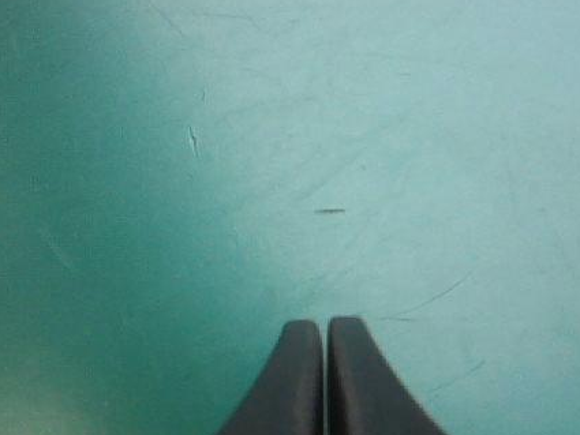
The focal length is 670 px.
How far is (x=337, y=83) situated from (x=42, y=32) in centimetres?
10.2

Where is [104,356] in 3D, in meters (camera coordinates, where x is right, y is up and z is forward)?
(-0.056, -0.042, 0.209)

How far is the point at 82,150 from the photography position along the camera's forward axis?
0.223m

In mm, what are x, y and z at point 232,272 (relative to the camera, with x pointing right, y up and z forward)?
(-18, -17, 214)

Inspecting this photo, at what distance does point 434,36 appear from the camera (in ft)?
0.756

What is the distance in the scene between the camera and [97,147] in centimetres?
22.3

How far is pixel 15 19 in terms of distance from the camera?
233 mm

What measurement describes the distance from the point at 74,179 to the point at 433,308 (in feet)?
0.400

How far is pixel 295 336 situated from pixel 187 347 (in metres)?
0.109

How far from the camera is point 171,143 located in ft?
0.733

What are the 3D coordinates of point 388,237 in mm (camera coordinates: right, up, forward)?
(32, -7, 216)

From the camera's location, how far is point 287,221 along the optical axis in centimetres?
21.7

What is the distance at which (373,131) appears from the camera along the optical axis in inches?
8.79

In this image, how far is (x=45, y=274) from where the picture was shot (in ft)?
0.705

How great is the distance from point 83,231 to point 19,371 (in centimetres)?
4.5

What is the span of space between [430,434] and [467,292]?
0.137 m

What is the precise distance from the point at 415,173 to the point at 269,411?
0.146 meters

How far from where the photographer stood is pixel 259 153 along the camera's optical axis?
8.75 inches
